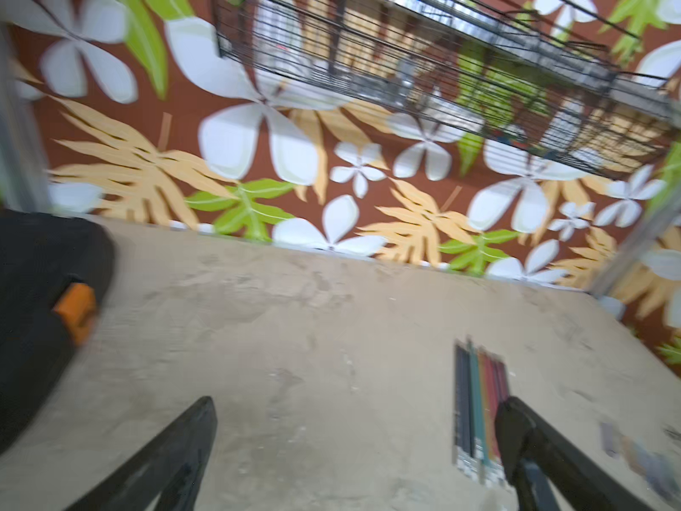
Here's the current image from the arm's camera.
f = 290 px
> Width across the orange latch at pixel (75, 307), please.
4.1 centimeters
